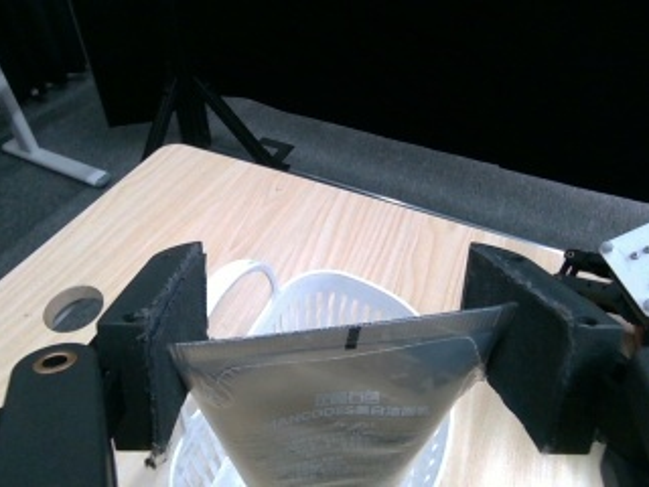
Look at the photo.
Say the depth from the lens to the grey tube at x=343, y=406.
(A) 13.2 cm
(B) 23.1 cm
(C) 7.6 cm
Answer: (C)
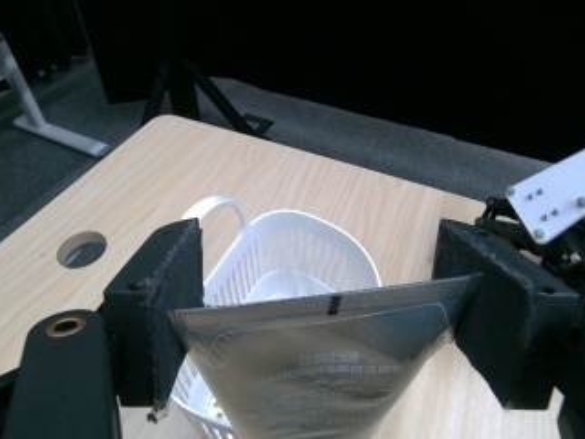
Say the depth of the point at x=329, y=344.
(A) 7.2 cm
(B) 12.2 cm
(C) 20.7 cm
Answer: (A)
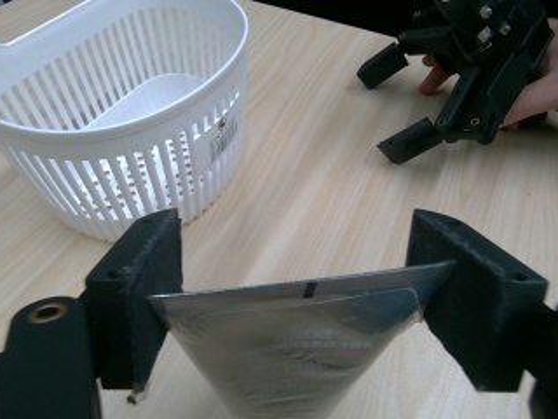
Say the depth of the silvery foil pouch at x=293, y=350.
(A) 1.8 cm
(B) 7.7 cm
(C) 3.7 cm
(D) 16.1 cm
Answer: (B)
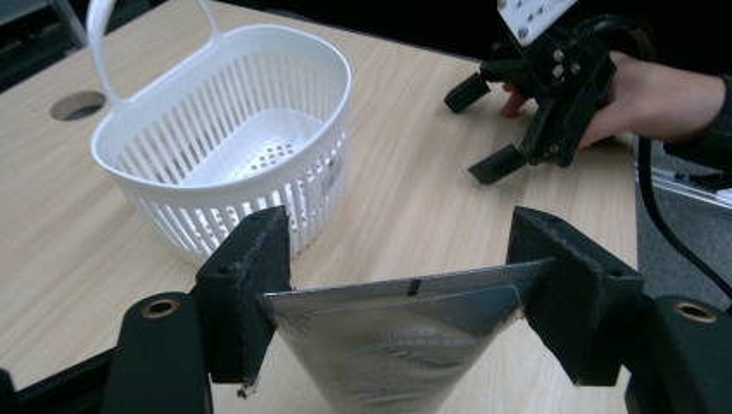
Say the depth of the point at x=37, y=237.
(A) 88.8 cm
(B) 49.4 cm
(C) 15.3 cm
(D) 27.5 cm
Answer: (D)
